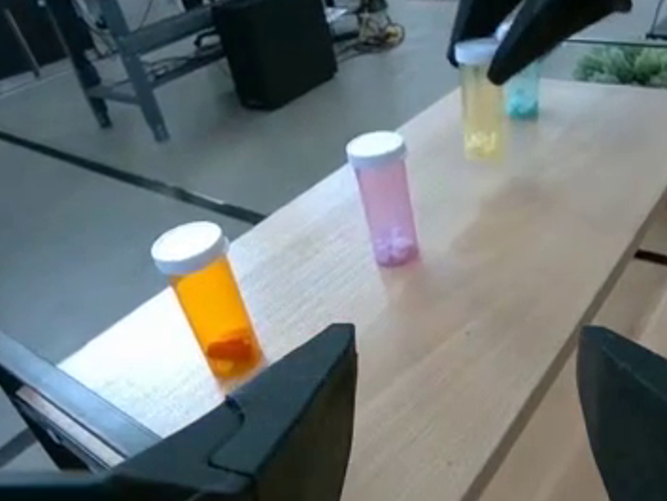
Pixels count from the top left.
> Suppose someone mistakenly exchanged the positions of the orange medicine bottle seen at (189, 246) and the pink bottle seen at (375, 148). Would the orange medicine bottle seen at (189, 246) end up on the left or right of the pink bottle seen at (375, 148) from this camera's view? Answer in JSON.
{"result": "right"}
> Which has fewer pixel columns between it and the image's right edge: the orange medicine bottle seen at (189, 246) or the pink bottle seen at (375, 148)? Answer in JSON.
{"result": "the pink bottle"}
> Sweeping a ruler's edge bottom-to-top across the picture, which object does it meet first, the orange medicine bottle seen at (189, 246) or the pink bottle seen at (375, 148)? Answer in JSON.
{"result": "the orange medicine bottle"}
